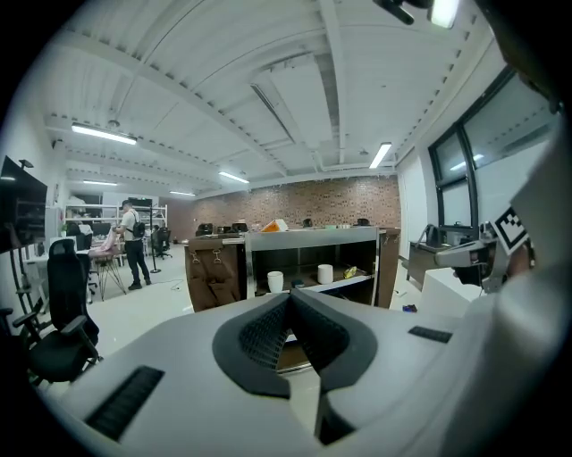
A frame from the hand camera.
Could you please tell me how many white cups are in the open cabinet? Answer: There are two white cups in the cabinet.
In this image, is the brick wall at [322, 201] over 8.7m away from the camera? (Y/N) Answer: N
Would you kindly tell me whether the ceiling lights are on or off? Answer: They are on.
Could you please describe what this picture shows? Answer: A wide-angle view from a gripper shows an office-like room with a cabinet holding cups in front of a brick wall, a black office chair and a person standing on the left, and a window on the right.
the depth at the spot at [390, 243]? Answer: approximately 0.79m
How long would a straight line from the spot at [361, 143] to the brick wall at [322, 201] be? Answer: approximately 1.96m
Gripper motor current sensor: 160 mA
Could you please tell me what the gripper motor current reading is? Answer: The gripper motor current reading is 160 mA.
